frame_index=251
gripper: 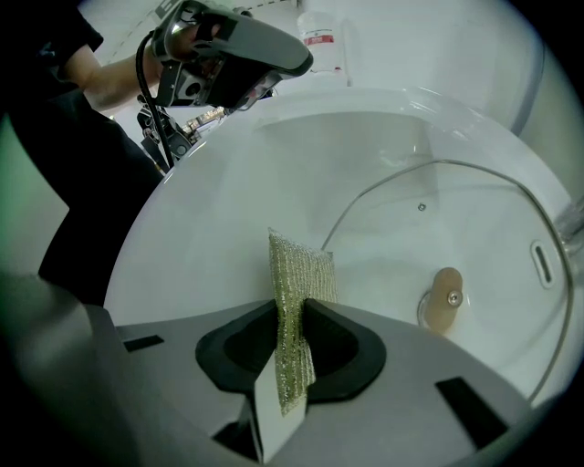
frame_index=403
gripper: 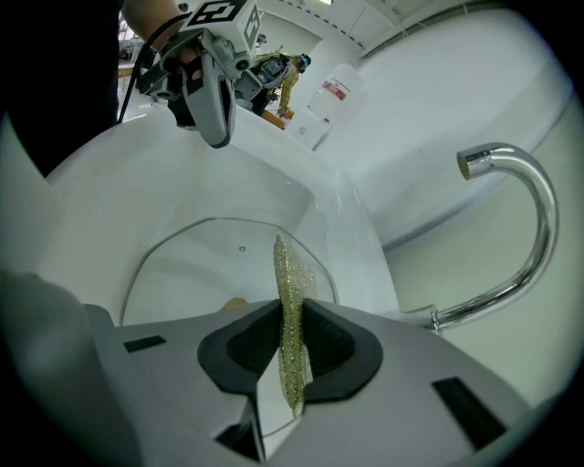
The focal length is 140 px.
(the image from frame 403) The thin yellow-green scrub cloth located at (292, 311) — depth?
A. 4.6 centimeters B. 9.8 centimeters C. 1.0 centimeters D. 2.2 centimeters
B
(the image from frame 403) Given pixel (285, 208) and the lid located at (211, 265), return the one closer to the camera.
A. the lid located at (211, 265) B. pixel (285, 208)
A
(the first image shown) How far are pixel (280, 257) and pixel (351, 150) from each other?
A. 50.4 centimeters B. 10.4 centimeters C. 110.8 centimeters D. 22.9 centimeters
D
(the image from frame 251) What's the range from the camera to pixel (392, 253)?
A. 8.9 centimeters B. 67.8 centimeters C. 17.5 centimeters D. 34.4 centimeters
C
